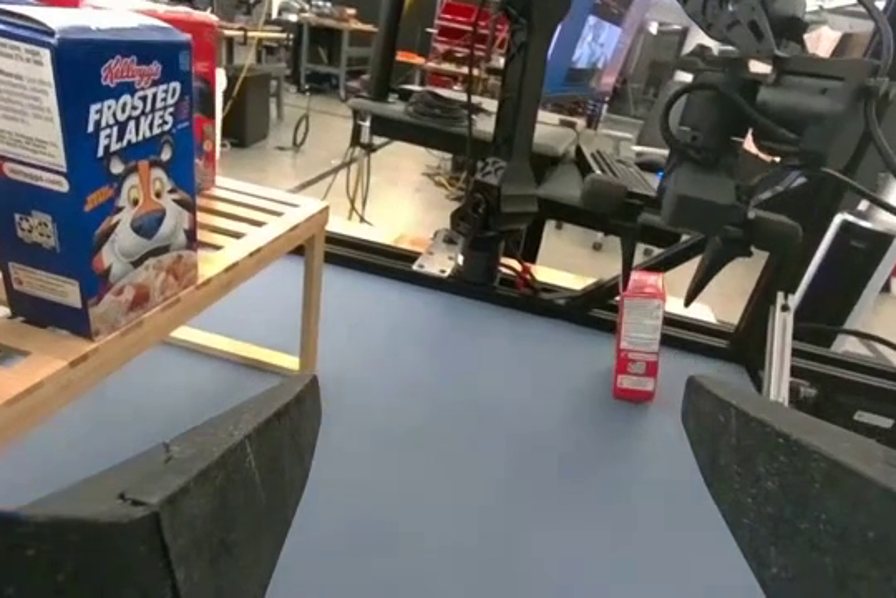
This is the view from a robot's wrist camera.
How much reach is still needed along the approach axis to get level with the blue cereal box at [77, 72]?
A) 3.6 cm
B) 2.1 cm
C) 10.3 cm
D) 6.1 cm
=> C
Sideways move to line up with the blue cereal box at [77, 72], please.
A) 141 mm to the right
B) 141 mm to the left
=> B
